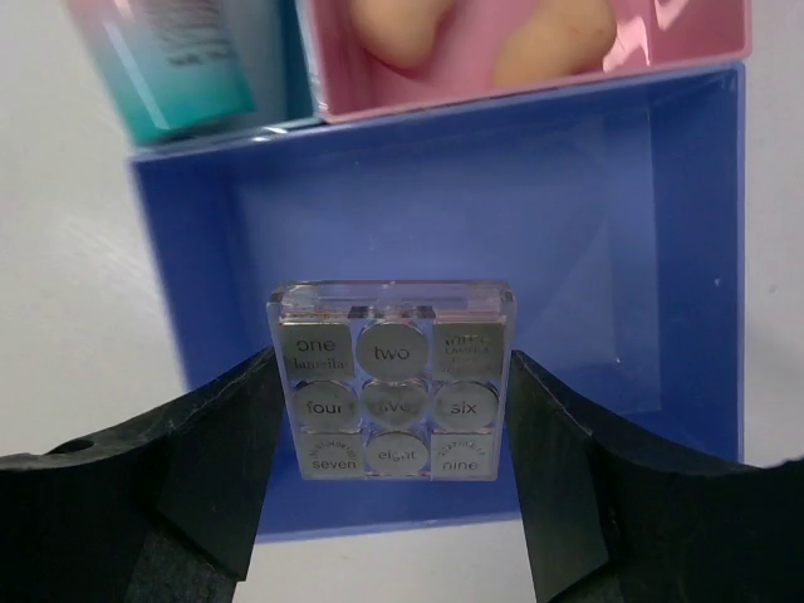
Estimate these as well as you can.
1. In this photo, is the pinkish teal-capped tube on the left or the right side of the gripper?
Left.
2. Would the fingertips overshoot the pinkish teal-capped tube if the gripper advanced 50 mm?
No.
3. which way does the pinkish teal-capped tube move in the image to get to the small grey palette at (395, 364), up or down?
Down.
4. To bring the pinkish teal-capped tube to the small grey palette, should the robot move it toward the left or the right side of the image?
Right.
